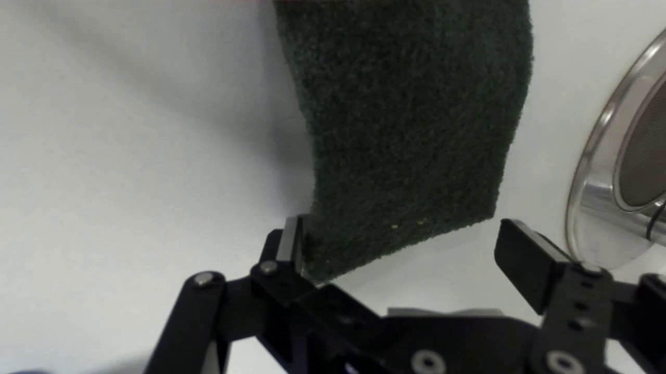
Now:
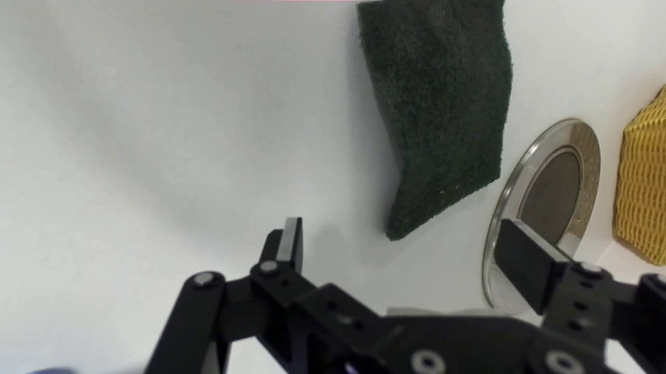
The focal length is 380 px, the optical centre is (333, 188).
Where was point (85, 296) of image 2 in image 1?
[36, 293]
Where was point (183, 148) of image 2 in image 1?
[110, 103]
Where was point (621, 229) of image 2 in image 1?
out of view
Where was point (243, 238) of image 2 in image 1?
[221, 210]
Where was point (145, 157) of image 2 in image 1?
[59, 121]
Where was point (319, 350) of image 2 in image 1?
on the gripper
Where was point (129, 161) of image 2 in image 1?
[38, 129]
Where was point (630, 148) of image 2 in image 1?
out of view
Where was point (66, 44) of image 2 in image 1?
out of view
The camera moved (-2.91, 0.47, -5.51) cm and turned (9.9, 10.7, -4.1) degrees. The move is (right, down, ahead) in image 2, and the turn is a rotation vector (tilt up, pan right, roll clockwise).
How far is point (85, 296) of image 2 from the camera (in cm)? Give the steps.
Same point in image 1: (36, 293)
Lens distortion: small
With the camera's turn undone = (36, 293) rotated by (-9.9, -10.7, 4.1) degrees = (-141, 367)
Shift in x = -141 - 85 = -226 px
Pixels from centre = -141 - 333 = -474 px
Depth = (focal length * move right - pixels from centre * move ahead) / shift = (380 * (-2.91) - (-474) * (-5.51)) / (-226) = (-1105.8 - 2611.74) / (-226) = -3717.54 / (-226) = 16.4 cm
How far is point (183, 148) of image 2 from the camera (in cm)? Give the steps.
Same point in image 1: (110, 103)
Lens distortion: small
With the camera's turn undone = (110, 103) rotated by (-9.9, -10.7, 4.1) degrees = (16, 143)
Shift in x = 16 - 183 = -167 px
Pixels from centre = 16 - 333 = -317 px
Depth = (focal length * move right - pixels from centre * move ahead) / shift = (380 * (-2.91) - (-317) * (-5.51)) / (-167) = (-1105.8 - 1746.67) / (-167) = -2852.47 / (-167) = 17.1 cm
